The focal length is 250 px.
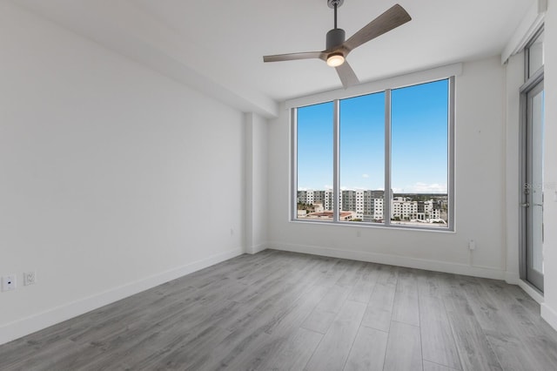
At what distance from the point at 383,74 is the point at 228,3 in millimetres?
2507

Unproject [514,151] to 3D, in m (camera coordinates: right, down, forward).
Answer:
(2.90, -0.41, 3.08)

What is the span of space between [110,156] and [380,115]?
154 inches

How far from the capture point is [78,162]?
7.79 ft

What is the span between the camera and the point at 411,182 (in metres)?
3.96

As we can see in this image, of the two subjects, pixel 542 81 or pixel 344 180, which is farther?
pixel 344 180

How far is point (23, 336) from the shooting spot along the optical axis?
1.99m

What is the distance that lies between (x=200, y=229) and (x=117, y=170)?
1451 mm

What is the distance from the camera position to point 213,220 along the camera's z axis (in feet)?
13.1

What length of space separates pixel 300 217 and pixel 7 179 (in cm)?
406

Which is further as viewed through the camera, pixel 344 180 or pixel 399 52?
pixel 344 180

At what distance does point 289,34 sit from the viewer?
9.26 feet

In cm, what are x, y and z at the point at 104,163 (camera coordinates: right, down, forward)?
(-179, -23, 258)

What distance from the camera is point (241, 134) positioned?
15.3 ft

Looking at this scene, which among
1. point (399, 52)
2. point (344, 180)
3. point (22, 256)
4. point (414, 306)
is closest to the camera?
point (22, 256)

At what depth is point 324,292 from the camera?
9.51 feet

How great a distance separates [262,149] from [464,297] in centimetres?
378

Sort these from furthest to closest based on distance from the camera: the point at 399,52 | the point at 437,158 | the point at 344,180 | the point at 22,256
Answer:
the point at 344,180 > the point at 437,158 > the point at 399,52 > the point at 22,256

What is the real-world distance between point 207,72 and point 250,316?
9.49 ft

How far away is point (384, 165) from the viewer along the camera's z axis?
4.15 metres

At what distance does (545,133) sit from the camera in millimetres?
2275

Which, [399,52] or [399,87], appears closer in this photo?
[399,52]

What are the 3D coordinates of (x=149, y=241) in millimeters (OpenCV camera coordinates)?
(-1558, 677, 3021)
